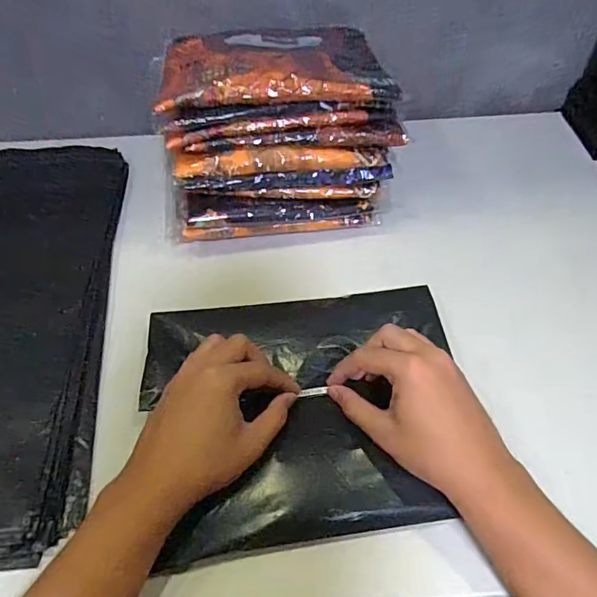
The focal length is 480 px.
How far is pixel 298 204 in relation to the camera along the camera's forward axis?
530mm

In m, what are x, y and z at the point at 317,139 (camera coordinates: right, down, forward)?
(0.020, -0.163, 0.488)

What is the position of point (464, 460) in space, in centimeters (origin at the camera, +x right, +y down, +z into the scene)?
(11.1, 10.9, 31.9)

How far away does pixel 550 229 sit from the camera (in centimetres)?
54.9

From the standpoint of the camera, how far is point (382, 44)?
2.057 feet

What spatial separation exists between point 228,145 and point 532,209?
0.36 m

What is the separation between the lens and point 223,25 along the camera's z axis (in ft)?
1.95

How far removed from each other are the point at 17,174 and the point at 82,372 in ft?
0.86

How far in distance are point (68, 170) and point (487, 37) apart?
56.3 cm

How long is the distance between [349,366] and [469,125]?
469mm

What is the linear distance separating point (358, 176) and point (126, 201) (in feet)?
0.96

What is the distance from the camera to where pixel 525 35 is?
632mm

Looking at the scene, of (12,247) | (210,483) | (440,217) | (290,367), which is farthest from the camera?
(440,217)

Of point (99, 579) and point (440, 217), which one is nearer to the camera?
point (99, 579)

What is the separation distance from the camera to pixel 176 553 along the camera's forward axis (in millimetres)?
330

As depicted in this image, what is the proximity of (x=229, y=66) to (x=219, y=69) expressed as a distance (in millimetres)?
11

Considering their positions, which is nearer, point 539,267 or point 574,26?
point 539,267

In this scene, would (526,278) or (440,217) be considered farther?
(440,217)

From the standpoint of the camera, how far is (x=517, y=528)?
30.7 cm

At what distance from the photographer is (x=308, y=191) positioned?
0.52 metres

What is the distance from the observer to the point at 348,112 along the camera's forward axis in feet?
1.58

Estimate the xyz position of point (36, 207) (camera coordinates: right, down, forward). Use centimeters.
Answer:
(-28.5, -10.0, 51.9)

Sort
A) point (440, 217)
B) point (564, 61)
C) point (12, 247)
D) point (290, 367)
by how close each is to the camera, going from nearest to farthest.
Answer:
point (290, 367) < point (12, 247) < point (440, 217) < point (564, 61)
